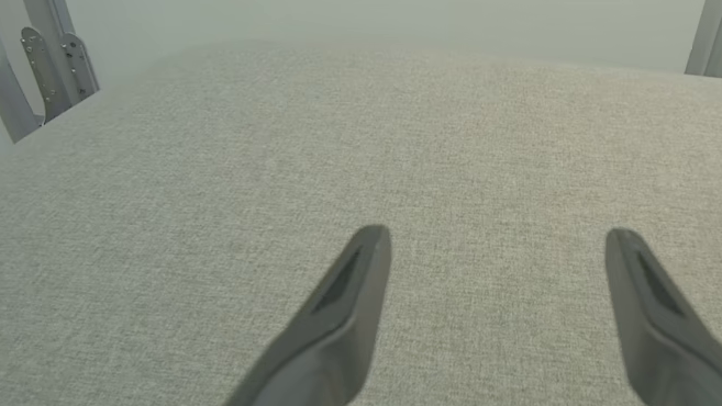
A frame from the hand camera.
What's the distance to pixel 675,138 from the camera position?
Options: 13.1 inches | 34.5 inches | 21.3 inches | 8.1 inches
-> 13.1 inches
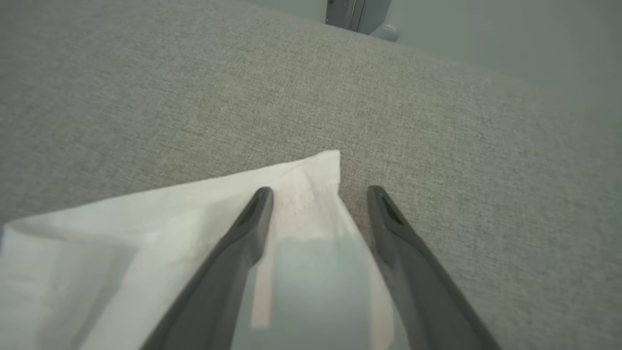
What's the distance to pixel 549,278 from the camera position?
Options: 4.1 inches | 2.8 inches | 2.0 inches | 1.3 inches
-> 4.1 inches
